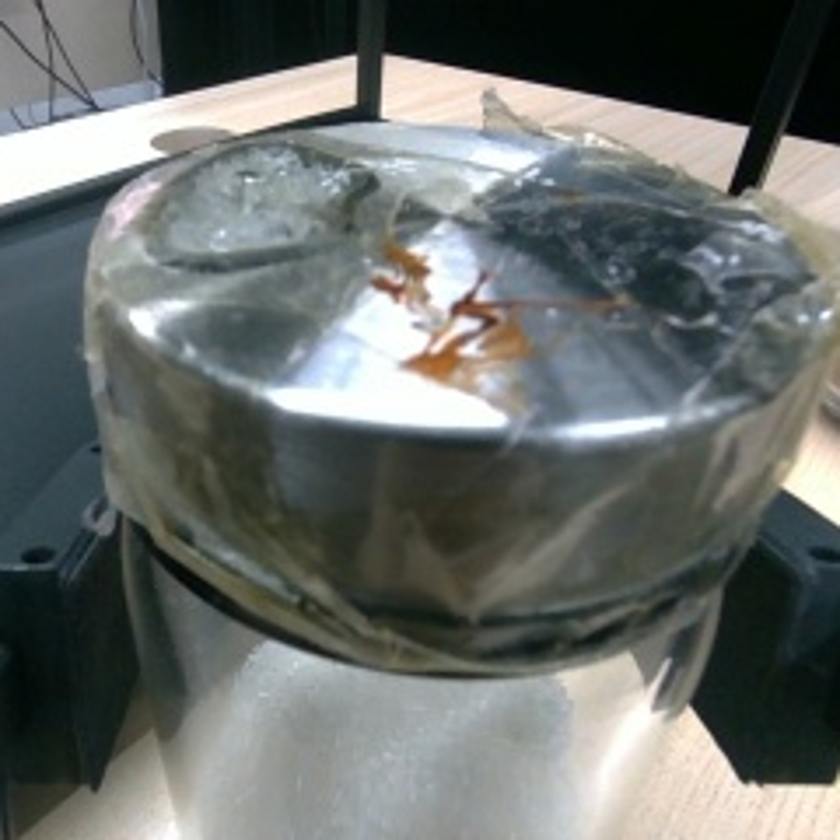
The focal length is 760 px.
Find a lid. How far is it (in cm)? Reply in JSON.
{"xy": [460, 341], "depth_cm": 5.4}
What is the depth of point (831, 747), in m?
0.079
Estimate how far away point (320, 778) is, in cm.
6.7
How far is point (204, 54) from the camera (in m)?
1.408
